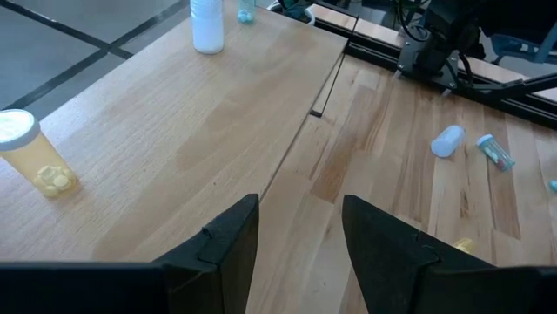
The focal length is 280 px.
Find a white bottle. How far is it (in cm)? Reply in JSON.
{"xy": [207, 25], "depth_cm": 27.5}
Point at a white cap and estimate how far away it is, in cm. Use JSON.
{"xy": [20, 126], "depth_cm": 15.4}
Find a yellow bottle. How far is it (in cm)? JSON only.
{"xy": [28, 151], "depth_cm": 16.0}
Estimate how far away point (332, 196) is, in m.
0.400
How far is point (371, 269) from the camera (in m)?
0.082
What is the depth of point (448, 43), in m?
0.538
